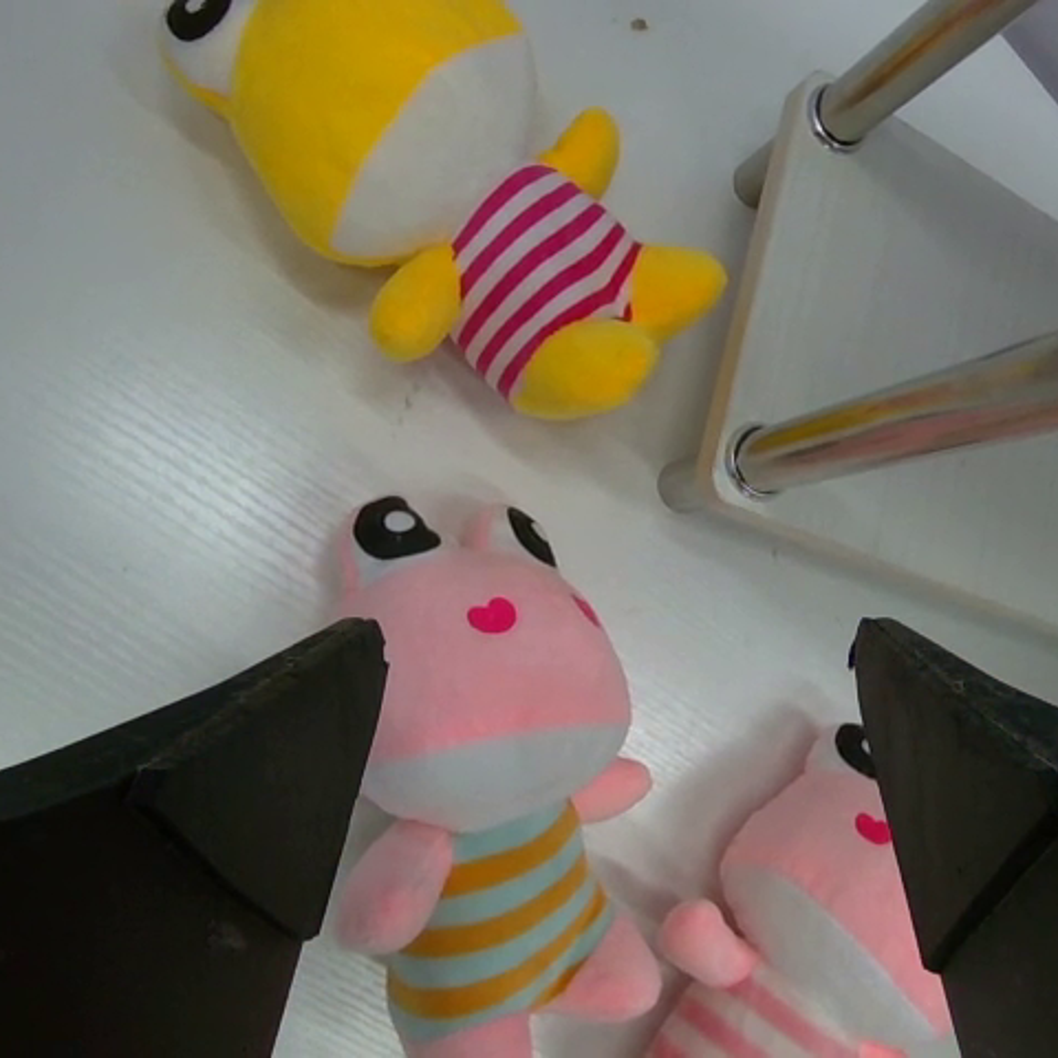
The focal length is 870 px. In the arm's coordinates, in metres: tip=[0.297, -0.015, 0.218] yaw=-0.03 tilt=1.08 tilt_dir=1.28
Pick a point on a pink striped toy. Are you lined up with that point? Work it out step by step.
Pink striped toy: at (492, 706)
Going straight down, the gripper lands at: (450, 645)
Gap right in the picture ≈ 0.012 m
Gap up in the picture ≈ -0.018 m
Picture right, in the arm's axes = (cos(yaw), sin(yaw)) = (cos(-0.03), sin(-0.03)) = (1.000, -0.030)
Picture up, in the arm's axes = (-sin(yaw), cos(yaw)) = (0.030, 1.000)
Move = gap right × picture right + gap up × picture up = 0.012 × (1.000, -0.030) + (-0.018) × (0.030, 1.000) = (0.011, -0.018) m
New position = tip + move = (0.297, -0.015) + (0.011, -0.018) = (0.308, -0.033) m
Length of the move = √(0.011² + (-0.018)²) = 0.021 m
Lined up (within 0.02 m)? 0.021 ≥ 0.02, so no
